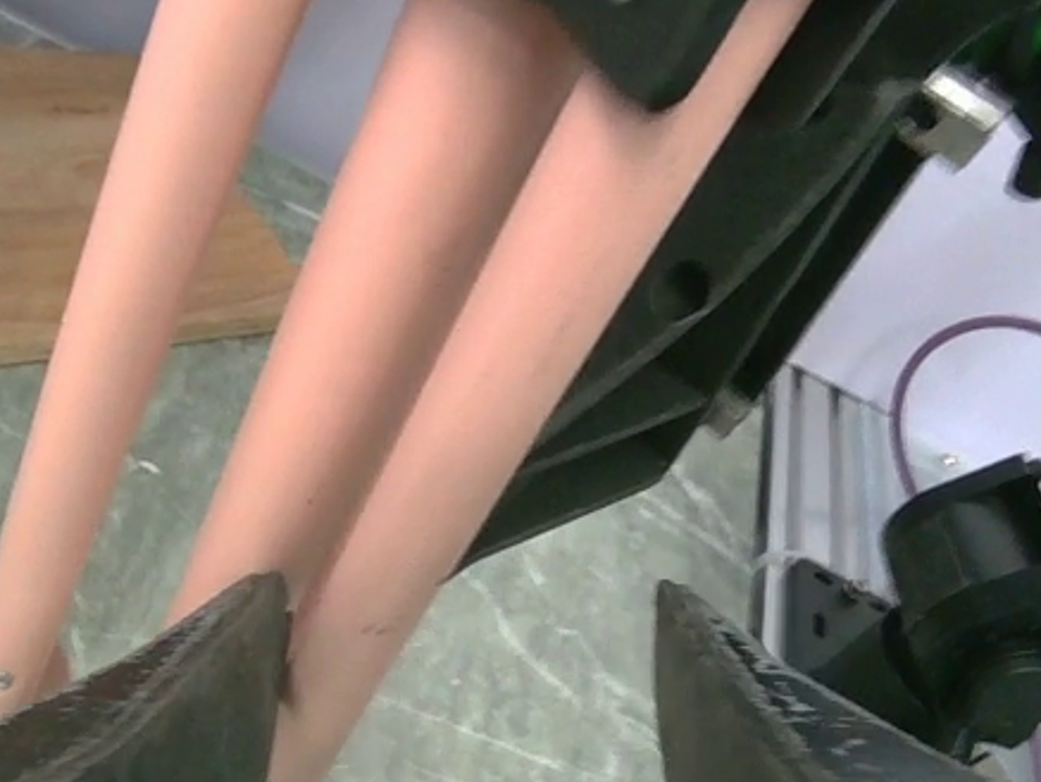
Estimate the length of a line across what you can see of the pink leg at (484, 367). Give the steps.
Actual size ≈ 1.2 cm
Edge pixels: (447, 344), (550, 408)
Size in the image = sqrt((550 - 447)^2 + (408 - 344)^2) = 121 px
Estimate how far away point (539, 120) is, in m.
0.097
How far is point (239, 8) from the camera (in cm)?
9.5
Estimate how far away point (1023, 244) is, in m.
0.605
